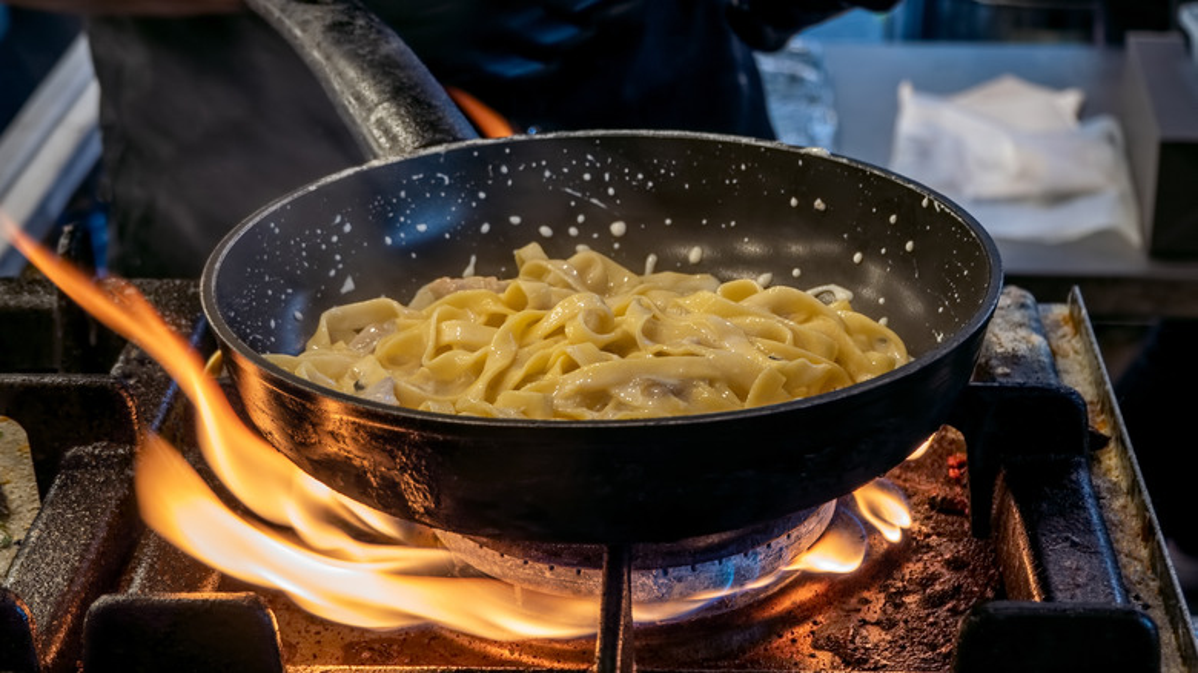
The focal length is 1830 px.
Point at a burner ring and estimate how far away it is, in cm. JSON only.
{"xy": [648, 558], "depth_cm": 62.5}
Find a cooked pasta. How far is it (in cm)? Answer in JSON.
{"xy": [595, 344], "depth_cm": 68.8}
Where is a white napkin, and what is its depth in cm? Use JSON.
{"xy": [1017, 159], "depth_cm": 122.9}
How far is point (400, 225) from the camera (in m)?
0.75
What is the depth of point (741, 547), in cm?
62.8
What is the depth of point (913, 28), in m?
1.74
